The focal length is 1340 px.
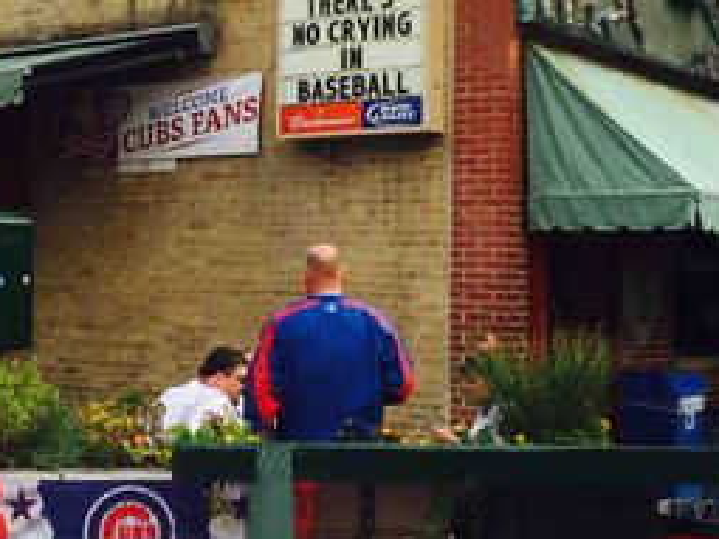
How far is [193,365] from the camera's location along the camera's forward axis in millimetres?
10933

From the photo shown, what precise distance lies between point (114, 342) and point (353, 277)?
2.51m

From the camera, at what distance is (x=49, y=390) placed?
17.7 ft

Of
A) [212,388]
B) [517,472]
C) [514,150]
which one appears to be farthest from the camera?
[514,150]

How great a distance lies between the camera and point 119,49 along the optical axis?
34.1ft

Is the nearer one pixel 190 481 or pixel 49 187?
pixel 190 481

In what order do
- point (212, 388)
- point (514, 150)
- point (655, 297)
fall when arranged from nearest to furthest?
point (212, 388) < point (514, 150) < point (655, 297)

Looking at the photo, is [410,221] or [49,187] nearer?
[410,221]

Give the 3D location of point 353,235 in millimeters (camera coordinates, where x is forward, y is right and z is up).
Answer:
(10064, -48, 257)

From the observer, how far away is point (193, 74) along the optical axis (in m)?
10.9

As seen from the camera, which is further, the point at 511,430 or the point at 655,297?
the point at 655,297

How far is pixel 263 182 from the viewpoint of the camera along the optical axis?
10525 mm

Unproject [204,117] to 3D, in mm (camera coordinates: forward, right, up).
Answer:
(10832, -1268, 1244)

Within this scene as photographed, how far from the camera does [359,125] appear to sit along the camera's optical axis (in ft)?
32.5

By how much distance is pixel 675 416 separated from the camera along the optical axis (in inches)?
394

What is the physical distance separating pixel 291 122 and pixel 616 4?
2.78m

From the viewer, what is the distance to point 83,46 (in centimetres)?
1106

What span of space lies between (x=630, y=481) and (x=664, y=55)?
7.00 metres

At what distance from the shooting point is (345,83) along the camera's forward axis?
32.8ft

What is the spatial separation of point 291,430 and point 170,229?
5621mm

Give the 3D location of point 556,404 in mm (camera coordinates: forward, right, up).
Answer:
(5447, 770, -527)

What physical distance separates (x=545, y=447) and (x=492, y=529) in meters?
0.46

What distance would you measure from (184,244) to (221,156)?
2.66 feet
